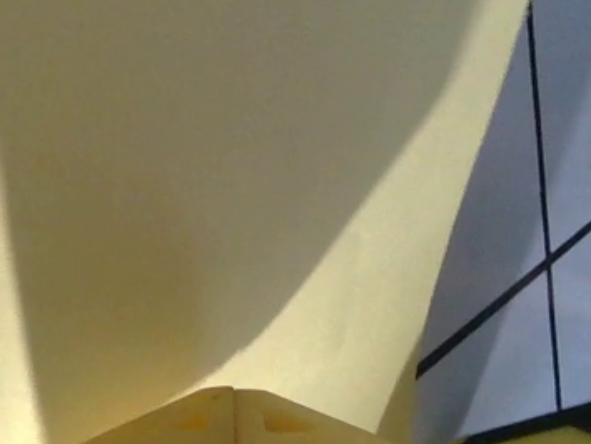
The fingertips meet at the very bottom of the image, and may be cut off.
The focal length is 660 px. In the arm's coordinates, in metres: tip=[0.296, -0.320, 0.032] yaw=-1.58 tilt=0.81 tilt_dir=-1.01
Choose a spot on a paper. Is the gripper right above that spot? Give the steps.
Paper: at (221, 79)
Where the gripper would land: (136, 379)
Offset right in the picture ≈ -0.007 m (measured in the arm's xy plane; from this camera angle, the point appears right of the landing spot)
Offset up in the picture ≈ 0.048 m
Picture right, in the arm's axes = (cos(yaw), sin(yaw)) = (cos(-1.58), sin(-1.58)) = (-0.009, -1.000)
Picture up, in the arm's axes = (-sin(yaw), cos(yaw)) = (1.000, -0.009)
Move = offset right × picture right + offset up × picture up = -0.007 × (-0.009, -1.000) + 0.048 × (1.000, -0.009) = (0.048, 0.007) m
Target = tip + move = (0.296, -0.320) + (0.048, 0.007) = (0.344, -0.313) m
Length of the move = √(0.048² + 0.007²) = 0.049 m
Lined up (within 0.02 m)? 0.049 ≥ 0.02, so no
